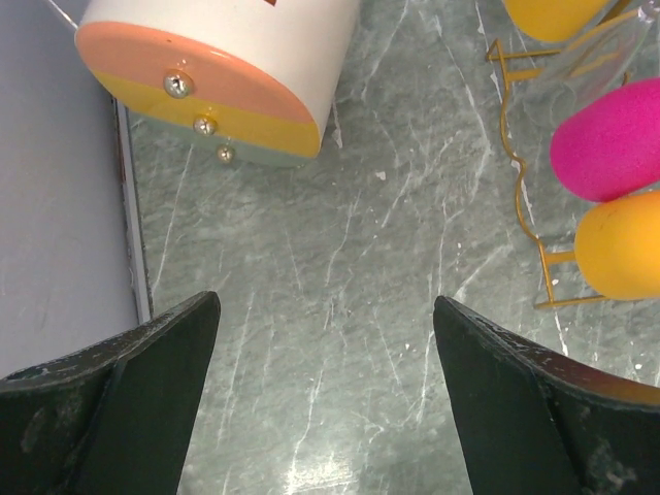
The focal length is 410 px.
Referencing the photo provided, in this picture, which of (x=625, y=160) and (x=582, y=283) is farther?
(x=582, y=283)

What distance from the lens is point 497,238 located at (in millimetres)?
519

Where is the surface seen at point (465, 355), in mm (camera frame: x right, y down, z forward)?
(40, 30, 117)

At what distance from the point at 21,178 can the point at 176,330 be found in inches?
14.79

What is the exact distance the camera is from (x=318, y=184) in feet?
1.752

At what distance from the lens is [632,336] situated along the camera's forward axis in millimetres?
500

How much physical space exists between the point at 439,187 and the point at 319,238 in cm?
17.2

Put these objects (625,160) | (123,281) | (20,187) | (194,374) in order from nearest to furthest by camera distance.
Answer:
(194,374) → (625,160) → (20,187) → (123,281)

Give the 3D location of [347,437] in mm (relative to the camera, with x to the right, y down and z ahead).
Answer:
(22, 230, 494)

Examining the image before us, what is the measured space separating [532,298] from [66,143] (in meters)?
0.592

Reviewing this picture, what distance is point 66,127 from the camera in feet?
1.533

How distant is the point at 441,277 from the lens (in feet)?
1.689

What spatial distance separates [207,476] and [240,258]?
273 mm

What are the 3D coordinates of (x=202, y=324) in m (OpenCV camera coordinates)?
(-0.042, 0.025, 0.135)

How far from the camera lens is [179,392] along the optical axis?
0.114m

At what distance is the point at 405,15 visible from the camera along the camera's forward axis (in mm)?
560

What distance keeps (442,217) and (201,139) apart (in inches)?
12.42

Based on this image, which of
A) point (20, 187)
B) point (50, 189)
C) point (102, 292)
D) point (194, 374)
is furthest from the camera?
point (102, 292)

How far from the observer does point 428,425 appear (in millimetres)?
493

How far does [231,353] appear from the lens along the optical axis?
0.510 metres

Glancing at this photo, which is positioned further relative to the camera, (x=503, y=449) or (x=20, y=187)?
(x=20, y=187)

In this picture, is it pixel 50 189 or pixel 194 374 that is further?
pixel 50 189

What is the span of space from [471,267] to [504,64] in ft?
0.928
